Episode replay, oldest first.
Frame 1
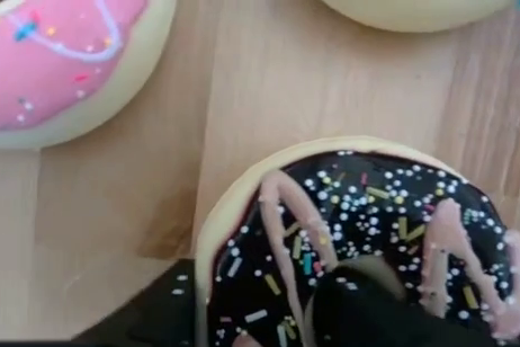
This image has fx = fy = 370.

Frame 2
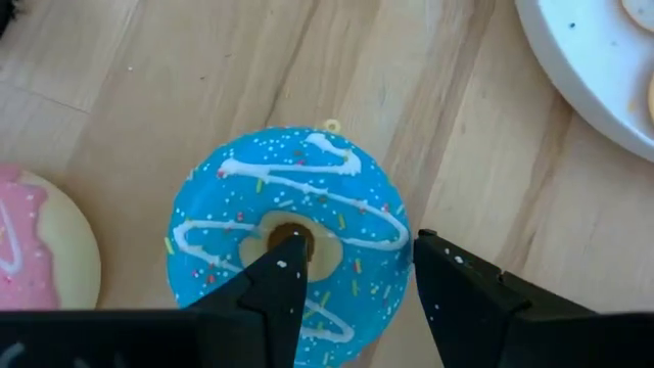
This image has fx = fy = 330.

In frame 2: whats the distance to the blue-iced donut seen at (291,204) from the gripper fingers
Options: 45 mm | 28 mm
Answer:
28 mm
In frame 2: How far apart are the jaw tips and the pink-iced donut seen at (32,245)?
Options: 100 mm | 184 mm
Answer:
100 mm
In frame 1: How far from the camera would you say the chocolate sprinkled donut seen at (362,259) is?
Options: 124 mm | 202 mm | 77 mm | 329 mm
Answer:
77 mm
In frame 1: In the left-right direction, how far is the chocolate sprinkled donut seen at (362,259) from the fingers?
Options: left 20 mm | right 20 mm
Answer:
right 20 mm
